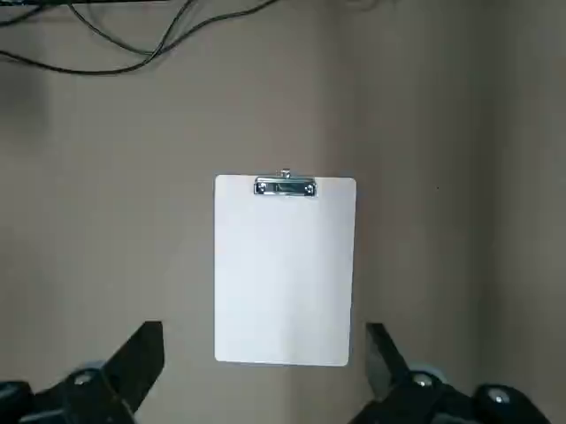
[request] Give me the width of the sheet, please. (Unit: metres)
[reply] 0.224 metres
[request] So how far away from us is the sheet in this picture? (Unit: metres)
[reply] 0.557 metres
